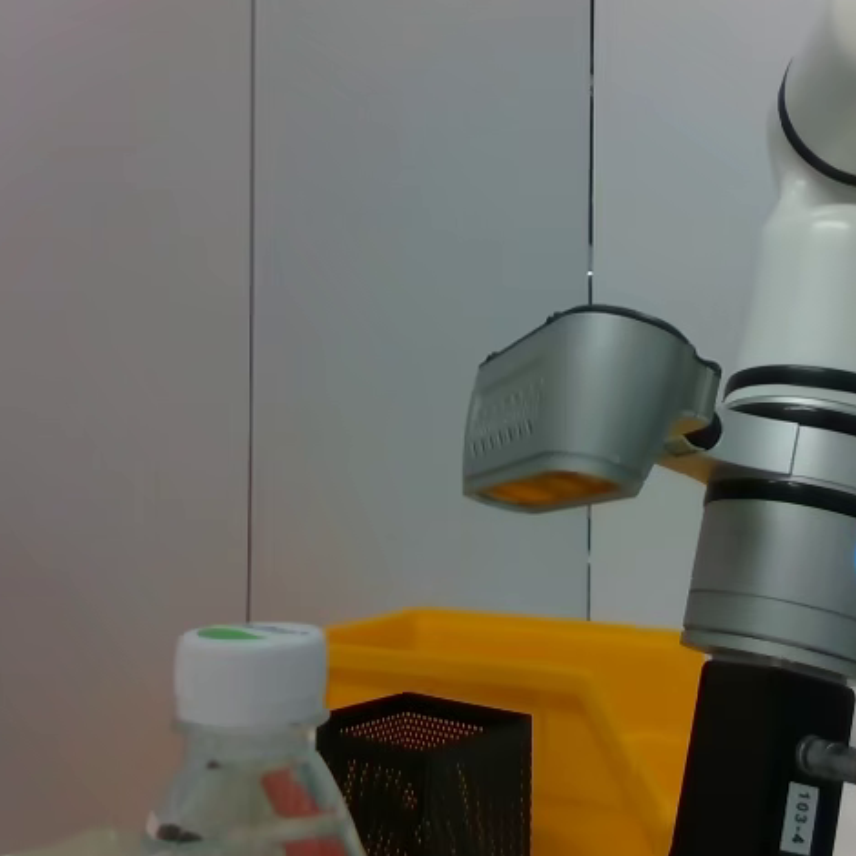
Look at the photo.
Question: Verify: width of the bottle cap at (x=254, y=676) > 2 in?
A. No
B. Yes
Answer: A.

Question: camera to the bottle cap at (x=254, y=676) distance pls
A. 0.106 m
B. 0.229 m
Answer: B.

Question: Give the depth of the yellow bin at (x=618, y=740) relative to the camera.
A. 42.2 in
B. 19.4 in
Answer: B.

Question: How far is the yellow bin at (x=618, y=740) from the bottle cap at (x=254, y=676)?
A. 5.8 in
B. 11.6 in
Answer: B.

